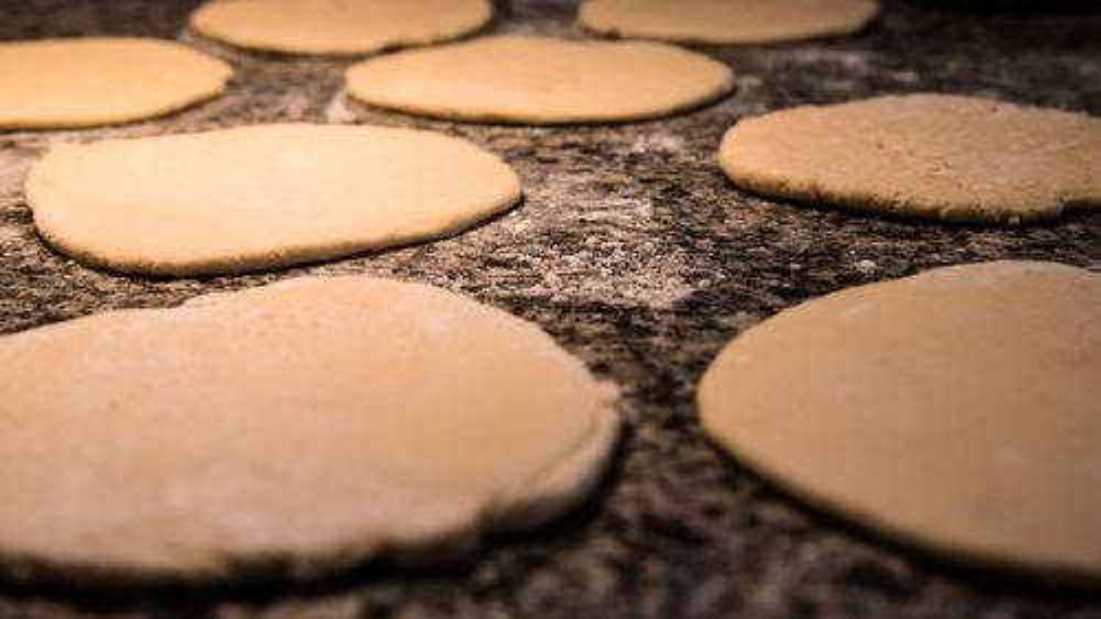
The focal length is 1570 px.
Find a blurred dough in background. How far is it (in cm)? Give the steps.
Pixel: (542, 80)
Edges: (349, 80), (732, 80)
Apparent size = 732 − 349 = 383 px
Actual size ≈ 12.7 cm
Distance from the camera = focal length × actual size ÷ apparent size = 1570 × 12.7 ÷ 383 = 52.1 cm
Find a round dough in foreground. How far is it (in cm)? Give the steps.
Pixel: (260, 197)
Edges: (31, 205), (516, 179)
Apparent size = √((516 − 31)² + (205 − 179)²) = 486 px
Actual size ≈ 13.3 cm
Distance from the camera = focal length × actual size ÷ apparent size = 1570 × 13.3 ÷ 486 = 43.0 cm
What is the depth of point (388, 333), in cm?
35.9
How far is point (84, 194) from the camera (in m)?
0.428
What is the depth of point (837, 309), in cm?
37.1
